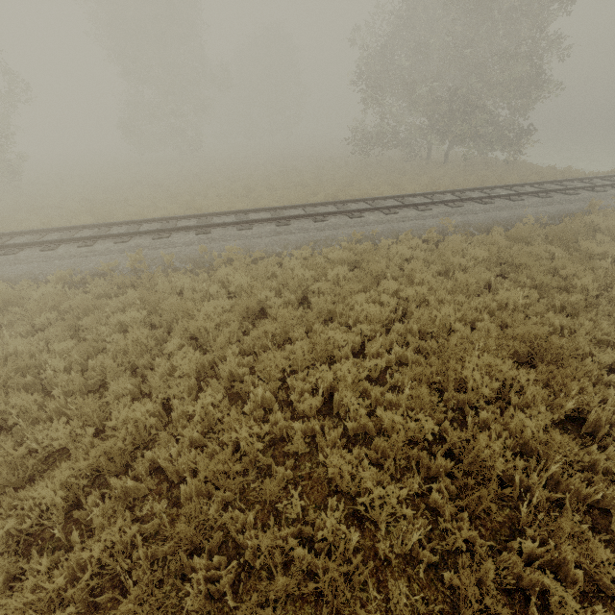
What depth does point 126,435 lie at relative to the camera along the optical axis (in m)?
4.35

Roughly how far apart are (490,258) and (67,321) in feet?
34.9

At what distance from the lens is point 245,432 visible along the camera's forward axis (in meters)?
3.84

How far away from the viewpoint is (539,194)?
1309cm

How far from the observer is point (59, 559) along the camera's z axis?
3.29m

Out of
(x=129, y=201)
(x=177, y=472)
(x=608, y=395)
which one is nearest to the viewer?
(x=177, y=472)

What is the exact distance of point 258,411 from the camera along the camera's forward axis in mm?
4516

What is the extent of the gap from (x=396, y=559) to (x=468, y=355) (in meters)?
3.23

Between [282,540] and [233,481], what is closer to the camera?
[282,540]

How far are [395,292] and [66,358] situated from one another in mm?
6831

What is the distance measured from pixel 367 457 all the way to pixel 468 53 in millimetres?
22779

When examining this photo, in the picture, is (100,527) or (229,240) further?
(229,240)

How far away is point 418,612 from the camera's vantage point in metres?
2.86

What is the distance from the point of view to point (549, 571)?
2785 millimetres

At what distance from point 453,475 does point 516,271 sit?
6586 mm

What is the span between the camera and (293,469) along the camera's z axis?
160 inches

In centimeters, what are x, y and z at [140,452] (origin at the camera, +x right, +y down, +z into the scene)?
(-237, 205, 436)

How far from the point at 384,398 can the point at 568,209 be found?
41.2ft

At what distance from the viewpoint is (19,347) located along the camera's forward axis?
235 inches

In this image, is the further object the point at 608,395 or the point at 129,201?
the point at 129,201

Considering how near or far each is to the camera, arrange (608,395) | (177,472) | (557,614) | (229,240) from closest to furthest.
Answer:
1. (557,614)
2. (177,472)
3. (608,395)
4. (229,240)
